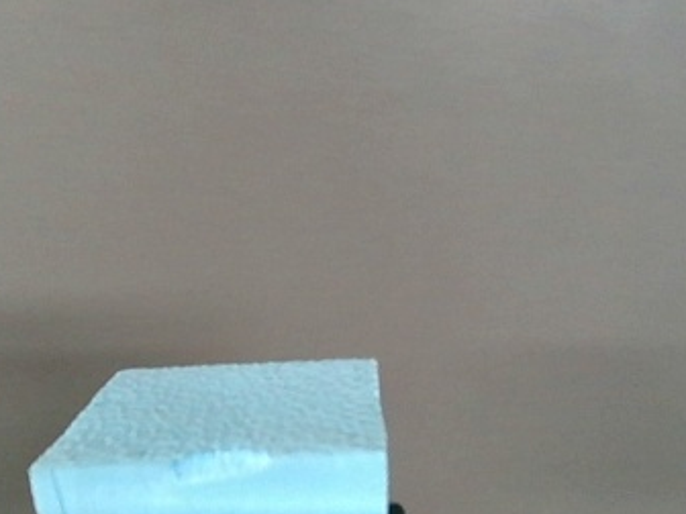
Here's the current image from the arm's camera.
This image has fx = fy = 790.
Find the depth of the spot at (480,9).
Estimated at 374mm.

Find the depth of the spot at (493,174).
Estimated at 388mm.

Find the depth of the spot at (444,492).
Estimated at 416mm.

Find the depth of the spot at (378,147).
Estimated at 382mm.

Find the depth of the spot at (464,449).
Estimated at 412mm.

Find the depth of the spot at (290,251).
Estimated at 387mm.

